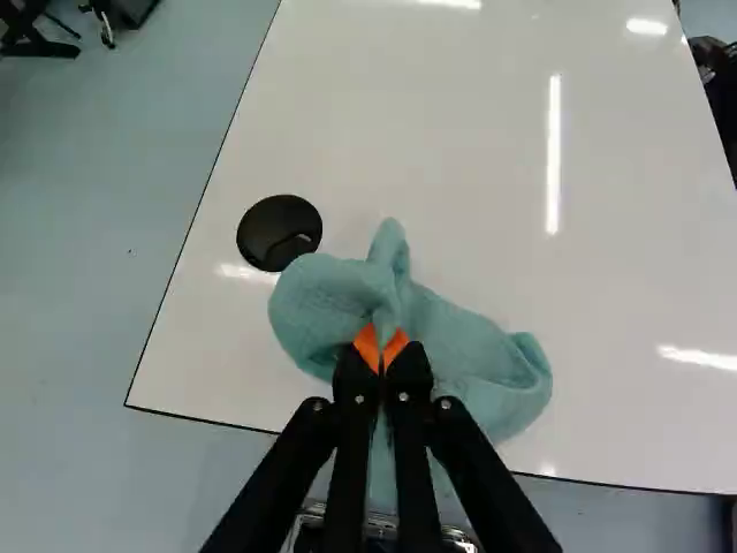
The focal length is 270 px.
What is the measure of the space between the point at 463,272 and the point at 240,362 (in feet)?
0.750

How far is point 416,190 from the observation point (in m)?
0.302

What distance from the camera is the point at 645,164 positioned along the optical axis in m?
0.309

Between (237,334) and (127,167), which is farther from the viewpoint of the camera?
(127,167)

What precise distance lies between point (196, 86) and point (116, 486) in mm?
1740

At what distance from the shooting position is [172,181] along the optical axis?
1.198 meters

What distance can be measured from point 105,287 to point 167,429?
2.030ft

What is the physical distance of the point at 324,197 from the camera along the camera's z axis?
300mm

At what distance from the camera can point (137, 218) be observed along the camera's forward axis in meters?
1.149

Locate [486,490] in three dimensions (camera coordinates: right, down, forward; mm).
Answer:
(35, 66, 89)

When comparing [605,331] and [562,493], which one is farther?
[562,493]

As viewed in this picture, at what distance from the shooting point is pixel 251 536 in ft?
0.257

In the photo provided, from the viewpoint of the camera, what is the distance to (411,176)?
1.006 feet

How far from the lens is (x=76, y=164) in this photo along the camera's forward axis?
4.037 feet

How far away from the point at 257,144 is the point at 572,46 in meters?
0.440

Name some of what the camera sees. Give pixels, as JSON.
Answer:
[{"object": "round black cable cover", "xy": [279, 230]}]

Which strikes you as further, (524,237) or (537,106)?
(537,106)

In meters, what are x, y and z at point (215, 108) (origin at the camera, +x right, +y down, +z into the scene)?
(-0.795, -0.871, 1.311)
